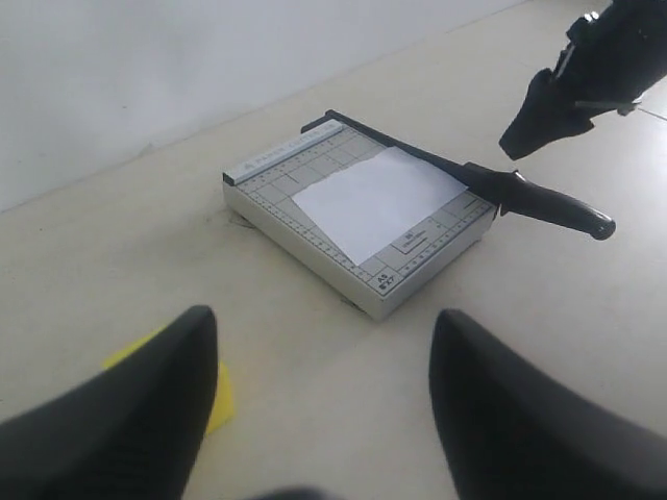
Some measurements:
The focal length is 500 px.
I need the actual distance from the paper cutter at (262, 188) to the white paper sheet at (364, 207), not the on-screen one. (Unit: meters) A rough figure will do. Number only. 0.11
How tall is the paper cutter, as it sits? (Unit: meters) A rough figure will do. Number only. 0.04
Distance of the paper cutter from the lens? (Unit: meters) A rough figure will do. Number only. 0.52
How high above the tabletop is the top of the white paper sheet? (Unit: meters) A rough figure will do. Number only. 0.04
